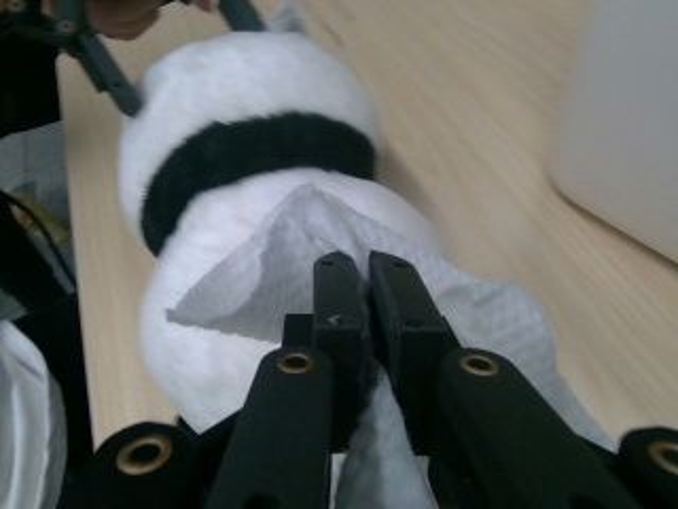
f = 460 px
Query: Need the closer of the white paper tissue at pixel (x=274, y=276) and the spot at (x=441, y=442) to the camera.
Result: The spot at (x=441, y=442)
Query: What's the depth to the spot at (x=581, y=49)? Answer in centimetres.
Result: Around 21.8 cm
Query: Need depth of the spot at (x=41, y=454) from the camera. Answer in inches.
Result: Around 12.5 in
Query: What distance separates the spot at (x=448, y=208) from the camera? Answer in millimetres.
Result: Around 296 mm
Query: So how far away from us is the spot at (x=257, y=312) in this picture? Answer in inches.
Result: Around 4.3 in
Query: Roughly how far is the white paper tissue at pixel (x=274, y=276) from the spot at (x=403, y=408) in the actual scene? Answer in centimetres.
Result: Around 4.8 cm
